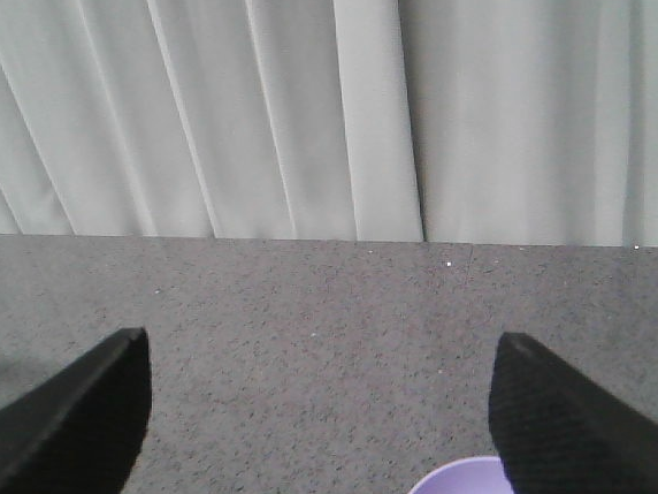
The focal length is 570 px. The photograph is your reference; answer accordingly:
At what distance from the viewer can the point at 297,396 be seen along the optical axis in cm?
56.0

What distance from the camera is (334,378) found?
1.878 ft

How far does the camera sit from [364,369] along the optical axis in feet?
1.89

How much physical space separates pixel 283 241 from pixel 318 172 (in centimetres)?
12.4

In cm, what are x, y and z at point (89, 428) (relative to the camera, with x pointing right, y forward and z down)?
(-3.7, 8.9, 2.8)

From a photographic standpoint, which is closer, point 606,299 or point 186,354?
point 606,299

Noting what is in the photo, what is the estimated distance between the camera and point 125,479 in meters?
0.11

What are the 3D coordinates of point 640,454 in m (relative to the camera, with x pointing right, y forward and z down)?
(0.041, 0.077, 0.027)

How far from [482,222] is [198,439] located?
427 mm

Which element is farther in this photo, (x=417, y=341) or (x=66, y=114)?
(x=66, y=114)

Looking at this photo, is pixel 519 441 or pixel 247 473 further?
pixel 247 473

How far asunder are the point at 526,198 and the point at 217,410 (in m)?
0.43

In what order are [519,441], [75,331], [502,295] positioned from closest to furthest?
[519,441] → [502,295] → [75,331]

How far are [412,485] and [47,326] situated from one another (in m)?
0.52

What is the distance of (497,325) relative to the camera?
600 mm

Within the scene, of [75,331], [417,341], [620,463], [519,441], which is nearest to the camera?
[620,463]

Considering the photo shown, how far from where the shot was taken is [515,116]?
2.143ft

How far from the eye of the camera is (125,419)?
0.340 feet

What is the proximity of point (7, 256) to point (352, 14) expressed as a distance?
687 mm

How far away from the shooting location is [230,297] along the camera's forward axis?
2.380ft

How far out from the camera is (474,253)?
0.72 meters

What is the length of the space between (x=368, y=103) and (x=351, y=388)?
0.33 metres

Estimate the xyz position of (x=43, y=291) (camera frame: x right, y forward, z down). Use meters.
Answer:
(-0.406, 0.819, 0.064)
